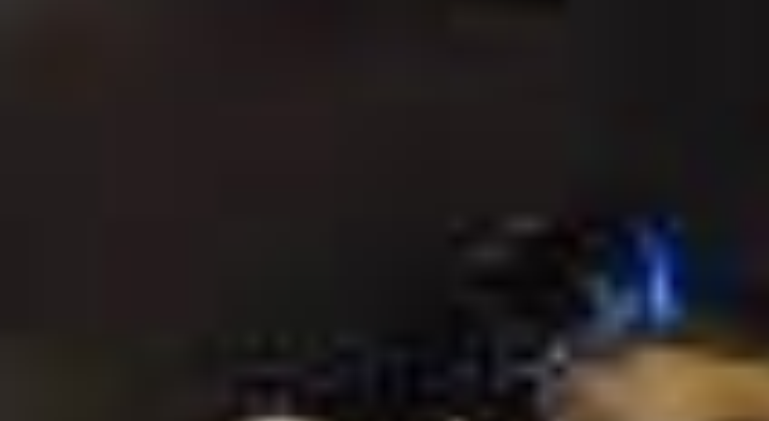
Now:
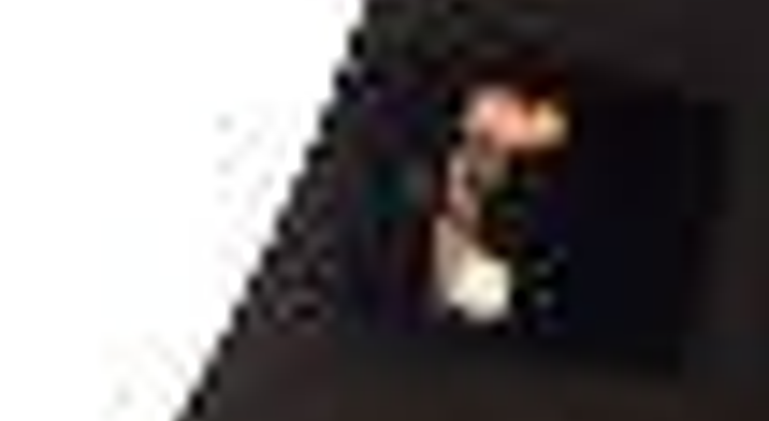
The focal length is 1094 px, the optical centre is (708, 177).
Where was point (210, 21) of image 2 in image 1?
out of view
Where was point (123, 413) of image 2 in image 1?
out of view
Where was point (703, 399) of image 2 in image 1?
[574, 52]
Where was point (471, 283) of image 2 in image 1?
out of view
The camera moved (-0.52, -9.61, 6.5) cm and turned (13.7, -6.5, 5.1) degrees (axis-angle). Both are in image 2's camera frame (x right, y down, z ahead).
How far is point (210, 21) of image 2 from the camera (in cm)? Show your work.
Match in image 1: out of view, so can't triangulate
Estimated depth ≈ 31.6 cm
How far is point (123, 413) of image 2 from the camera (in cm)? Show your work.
Match in image 1: out of view, so can't triangulate
Estimated depth ≈ 30.0 cm
